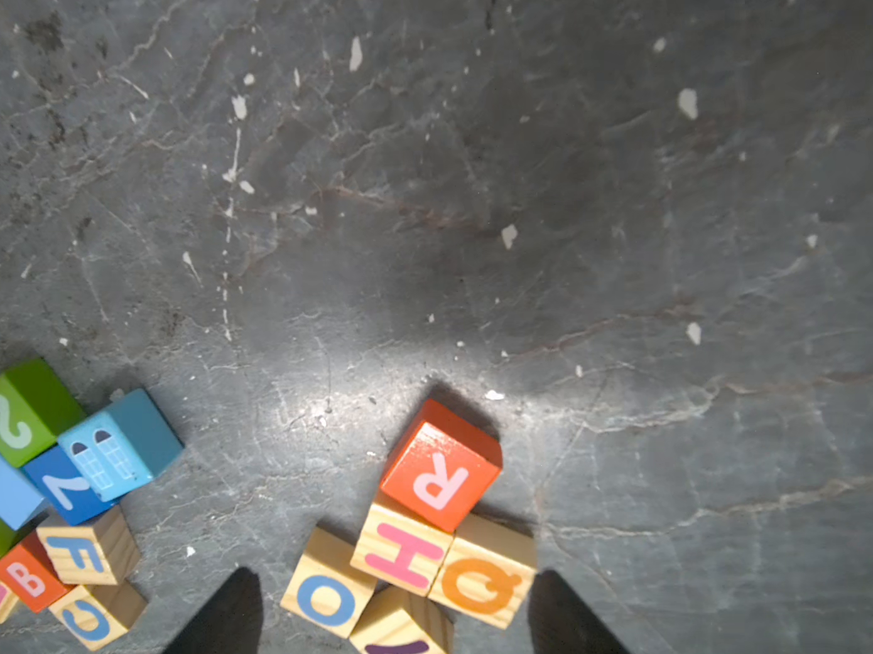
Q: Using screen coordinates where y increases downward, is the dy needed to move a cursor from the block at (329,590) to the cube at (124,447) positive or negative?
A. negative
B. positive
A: A. negative
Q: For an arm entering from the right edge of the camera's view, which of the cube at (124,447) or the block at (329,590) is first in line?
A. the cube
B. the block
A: B. the block
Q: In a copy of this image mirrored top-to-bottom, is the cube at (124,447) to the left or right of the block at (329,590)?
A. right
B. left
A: B. left
